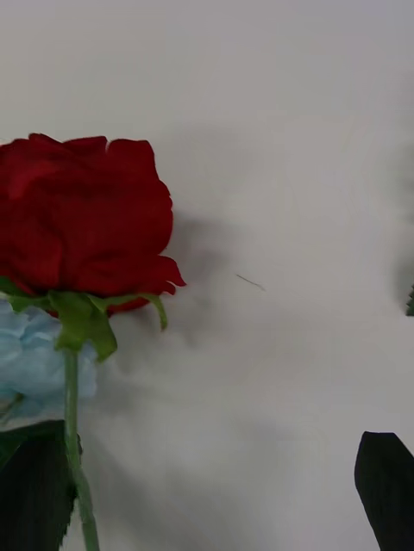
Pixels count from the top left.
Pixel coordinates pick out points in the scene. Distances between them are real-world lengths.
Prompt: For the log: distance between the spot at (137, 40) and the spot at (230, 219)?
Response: approximately 0.126 m

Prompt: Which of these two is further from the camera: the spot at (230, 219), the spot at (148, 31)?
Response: the spot at (148, 31)

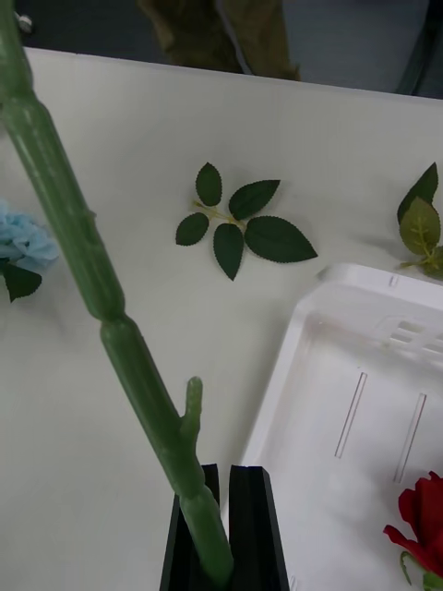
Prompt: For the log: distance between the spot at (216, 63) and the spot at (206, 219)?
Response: approximately 0.805 m

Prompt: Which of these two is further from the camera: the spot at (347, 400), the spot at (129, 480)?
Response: the spot at (129, 480)

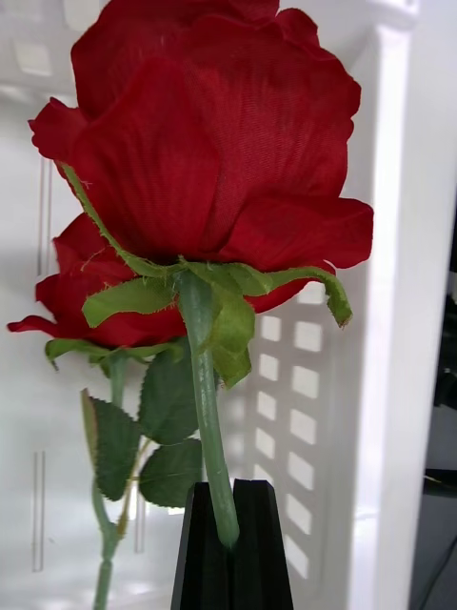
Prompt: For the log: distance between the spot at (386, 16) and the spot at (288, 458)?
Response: approximately 0.225 m

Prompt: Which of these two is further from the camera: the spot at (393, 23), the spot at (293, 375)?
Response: the spot at (293, 375)

